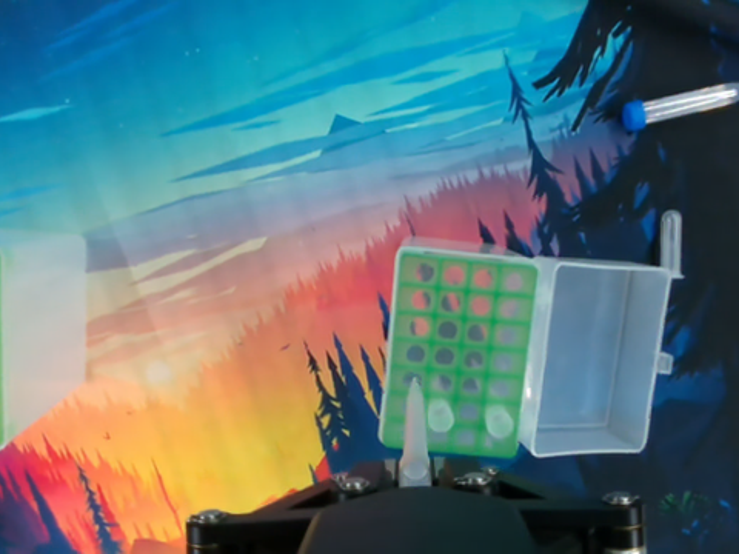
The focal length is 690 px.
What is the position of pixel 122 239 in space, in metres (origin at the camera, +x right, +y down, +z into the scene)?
(-0.190, -0.029, 0.556)

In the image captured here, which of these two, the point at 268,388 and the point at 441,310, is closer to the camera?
the point at 441,310

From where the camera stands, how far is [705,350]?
0.55 m

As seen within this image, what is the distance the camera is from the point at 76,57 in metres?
0.54

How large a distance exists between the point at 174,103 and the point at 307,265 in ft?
0.51

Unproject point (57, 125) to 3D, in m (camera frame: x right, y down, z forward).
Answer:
(-0.233, -0.114, 0.545)

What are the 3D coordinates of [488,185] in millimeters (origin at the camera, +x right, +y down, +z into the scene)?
(93, -71, 537)

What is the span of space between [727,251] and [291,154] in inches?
13.83

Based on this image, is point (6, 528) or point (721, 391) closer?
point (721, 391)

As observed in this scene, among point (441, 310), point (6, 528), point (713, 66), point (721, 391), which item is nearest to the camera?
point (441, 310)

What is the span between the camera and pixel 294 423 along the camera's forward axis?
1.880 ft

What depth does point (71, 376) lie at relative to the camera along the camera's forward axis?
0.56 m

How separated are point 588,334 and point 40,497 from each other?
0.46 m

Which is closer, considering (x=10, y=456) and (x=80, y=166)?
(x=80, y=166)

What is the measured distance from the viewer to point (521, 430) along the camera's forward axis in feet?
1.43

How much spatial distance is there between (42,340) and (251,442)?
175 millimetres

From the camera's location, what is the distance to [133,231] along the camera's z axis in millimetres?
555

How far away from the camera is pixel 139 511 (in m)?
0.59

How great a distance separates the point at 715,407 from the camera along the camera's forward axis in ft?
1.82

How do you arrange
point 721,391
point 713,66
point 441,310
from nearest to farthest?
point 441,310, point 713,66, point 721,391

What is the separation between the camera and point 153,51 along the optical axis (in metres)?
0.54

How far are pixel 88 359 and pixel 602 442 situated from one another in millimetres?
401

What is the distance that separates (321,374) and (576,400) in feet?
0.67
